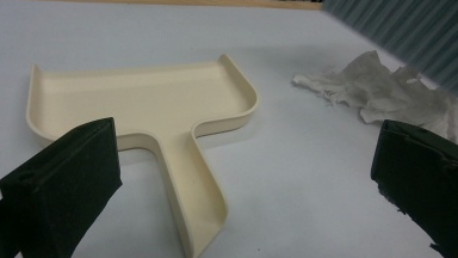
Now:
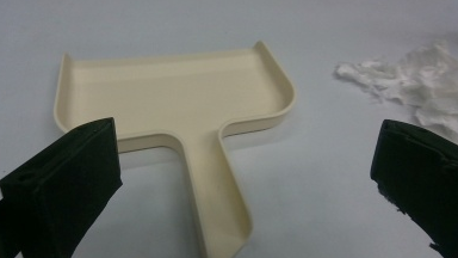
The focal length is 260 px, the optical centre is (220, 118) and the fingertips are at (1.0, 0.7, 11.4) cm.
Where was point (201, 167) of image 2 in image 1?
[177, 163]
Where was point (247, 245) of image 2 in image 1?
[223, 230]
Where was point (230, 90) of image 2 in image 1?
[199, 96]
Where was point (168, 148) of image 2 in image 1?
[143, 149]
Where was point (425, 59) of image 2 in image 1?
[362, 68]
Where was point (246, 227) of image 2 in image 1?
[222, 212]
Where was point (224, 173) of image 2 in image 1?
[199, 167]
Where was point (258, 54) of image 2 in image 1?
[222, 65]
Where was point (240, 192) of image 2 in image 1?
[216, 182]
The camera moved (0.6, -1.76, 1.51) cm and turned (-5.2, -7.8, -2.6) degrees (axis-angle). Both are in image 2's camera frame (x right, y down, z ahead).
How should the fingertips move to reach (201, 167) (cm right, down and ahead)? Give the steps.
In image 1: (177, 163)
Lens distortion: small
Without the rotation = (177, 163) rotated by (5.2, 7.8, 2.6) degrees = (212, 137)
Disparity in y = 137 − 167 = -30 px
Pixels from centre = 137 − 118 = 19 px
Depth = (focal length × move down − pixels from centre × move ahead) ÷ disparity = (260 × (-1.76) − 19 × 1.51) ÷ (-30) = (-457.6 − 28.69) ÷ (-30) = -486.29 ÷ (-30) = 16.2 cm
Right of the camera = (x − centre x) × depth ÷ focal length = (201 − 220) × 16.2 ÷ 260 = -1.2 cm
Down from the camera = (y − centre y) × depth ÷ focal length = (167 − 118) × 16.2 ÷ 260 = 3.1 cm
From the fingertips = (right, down, depth) − fingertips = (-1.2, 3.1, 16.2) − (1.0, 0.7, 11.4) = (-2.2, 2.4, 4.8) cm
Would the fingertips close on that exact spot? no
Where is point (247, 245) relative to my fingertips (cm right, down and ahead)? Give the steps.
In image 1: (223, 230)
Lens distortion: small
Without the rotation = (223, 230) rotated by (5.2, 7.8, 2.6) degrees = (254, 205)
Disparity in y = 205 − 245 = -40 px
Pixels from centre = 205 − 118 = 87 px
Depth = (focal length × move down − pixels from centre × move ahead) ÷ disparity = (260 × (-1.76) − 87 × 1.51) ÷ (-40) = (-457.6 − 131.37) ÷ (-40) = -588.97 ÷ (-40) = 14.7 cm
Right of the camera = (x − centre x) × depth ÷ focal length = (247 − 220) × 14.7 ÷ 260 = 1.5 cm
Down from the camera = (y − centre y) × depth ÷ focal length = (245 − 118) × 14.7 ÷ 260 = 7.2 cm
From the fingertips = (right, down, depth) − fingertips = (1.5, 7.2, 14.7) − (1.0, 0.7, 11.4) = (0.5, 6.5, 3.3) cm
Would the fingertips close on that exact spot? no
